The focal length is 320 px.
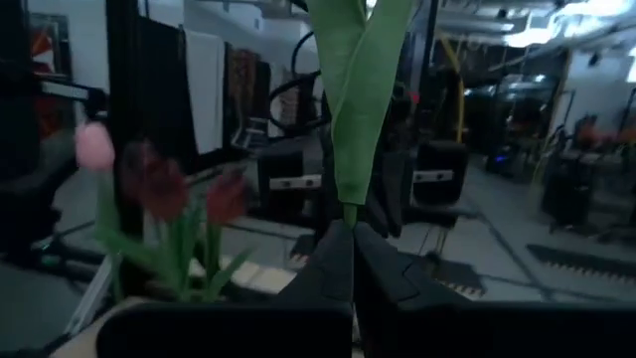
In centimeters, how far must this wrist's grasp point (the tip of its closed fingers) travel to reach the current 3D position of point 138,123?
50.9

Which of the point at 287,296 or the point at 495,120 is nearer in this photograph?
the point at 287,296

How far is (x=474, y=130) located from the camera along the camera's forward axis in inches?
197.98

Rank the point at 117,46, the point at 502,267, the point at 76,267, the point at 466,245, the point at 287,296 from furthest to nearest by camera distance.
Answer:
1. the point at 466,245
2. the point at 502,267
3. the point at 76,267
4. the point at 117,46
5. the point at 287,296

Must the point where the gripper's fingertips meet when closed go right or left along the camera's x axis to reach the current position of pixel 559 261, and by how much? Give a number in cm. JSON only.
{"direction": "right", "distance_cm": 214.7}

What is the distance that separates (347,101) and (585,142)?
5.714 m

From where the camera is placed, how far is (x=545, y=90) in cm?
459.0

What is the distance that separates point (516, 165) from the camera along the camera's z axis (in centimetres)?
491.6

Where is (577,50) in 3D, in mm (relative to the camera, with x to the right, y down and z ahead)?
(3480, -1760, 4332)

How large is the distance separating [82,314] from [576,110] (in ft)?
18.638

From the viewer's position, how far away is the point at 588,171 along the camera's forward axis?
383.4 centimetres

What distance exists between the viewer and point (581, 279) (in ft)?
8.499

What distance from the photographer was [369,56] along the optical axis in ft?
0.347

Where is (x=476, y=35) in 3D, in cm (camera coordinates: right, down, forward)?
(227.8, -212.1, 469.5)

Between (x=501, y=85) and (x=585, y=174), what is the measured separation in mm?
1699

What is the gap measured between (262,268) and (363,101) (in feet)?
2.133

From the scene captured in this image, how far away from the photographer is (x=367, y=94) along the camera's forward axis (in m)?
0.106

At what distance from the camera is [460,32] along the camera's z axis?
15.526 feet

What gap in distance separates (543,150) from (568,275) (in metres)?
2.733

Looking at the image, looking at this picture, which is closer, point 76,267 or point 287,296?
point 287,296

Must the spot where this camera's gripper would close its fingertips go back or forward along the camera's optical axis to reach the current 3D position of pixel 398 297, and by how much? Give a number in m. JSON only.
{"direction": "back", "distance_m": 0.049}

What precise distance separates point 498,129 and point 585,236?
1.981 meters

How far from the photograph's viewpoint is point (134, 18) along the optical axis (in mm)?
473

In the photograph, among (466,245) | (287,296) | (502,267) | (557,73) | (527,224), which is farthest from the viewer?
(557,73)

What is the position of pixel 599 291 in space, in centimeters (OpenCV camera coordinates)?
(213.0, 85.2, 244.5)

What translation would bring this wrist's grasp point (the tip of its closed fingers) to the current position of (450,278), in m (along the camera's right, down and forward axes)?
(0.963, 0.721, 2.306)

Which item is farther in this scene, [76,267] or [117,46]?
[76,267]
